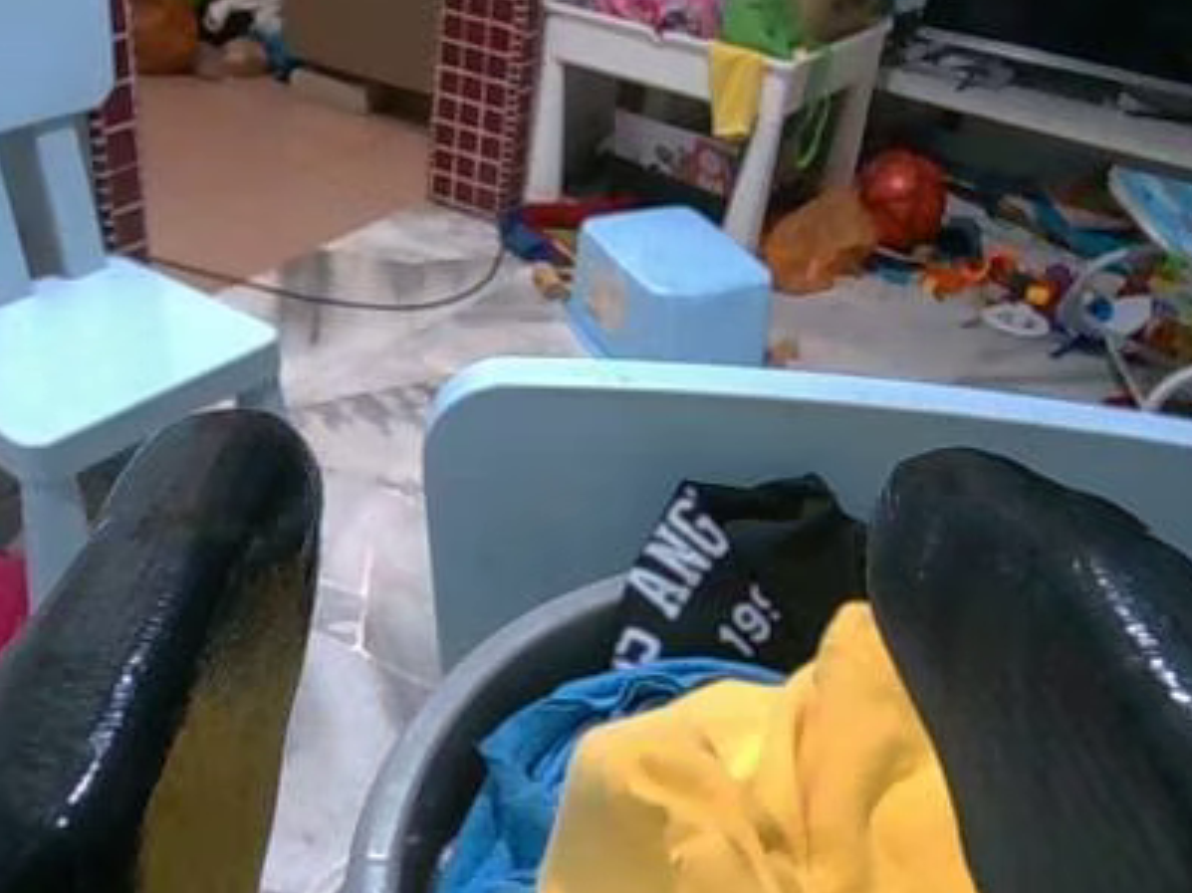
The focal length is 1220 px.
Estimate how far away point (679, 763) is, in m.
0.288
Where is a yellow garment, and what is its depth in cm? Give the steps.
Position in the image: (733, 64)
Edges: (737, 49), (737, 138)
Size in pixels = 138 - 49 = 89 px
Real size: about 13.4 cm
Depth = focal length * real size / size in pixels = 1220 * 13.4 / 89 = 183.7 cm
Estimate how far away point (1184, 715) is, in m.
0.064
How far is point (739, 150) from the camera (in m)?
2.028
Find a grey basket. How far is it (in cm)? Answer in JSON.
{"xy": [428, 783], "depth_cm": 37.7}
